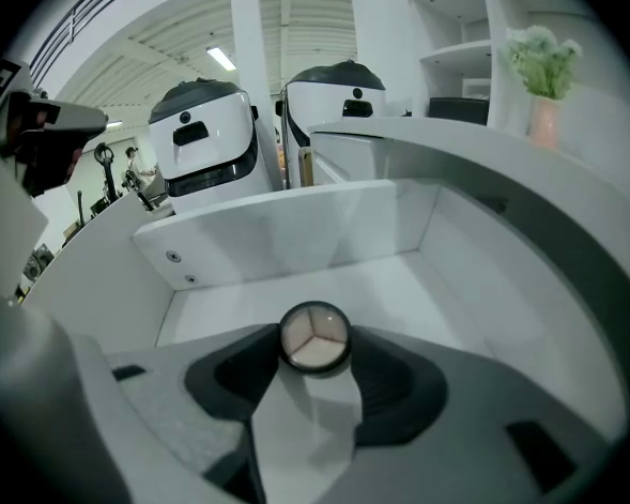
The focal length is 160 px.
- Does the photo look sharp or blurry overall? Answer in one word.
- Blurry
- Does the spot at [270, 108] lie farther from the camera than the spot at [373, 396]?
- yes
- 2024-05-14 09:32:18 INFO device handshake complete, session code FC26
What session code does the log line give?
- The session code in the log line is FC26.
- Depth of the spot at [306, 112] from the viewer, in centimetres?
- That's 63.2cm.
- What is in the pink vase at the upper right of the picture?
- Pale flowers with green stems
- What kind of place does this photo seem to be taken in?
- It is an indoor space with white furniture, robotic equipment and ceiling lights.
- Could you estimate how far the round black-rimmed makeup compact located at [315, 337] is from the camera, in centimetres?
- Maybe 9.4cm.
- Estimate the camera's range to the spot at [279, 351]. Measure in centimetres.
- I'd say 9.5cm.
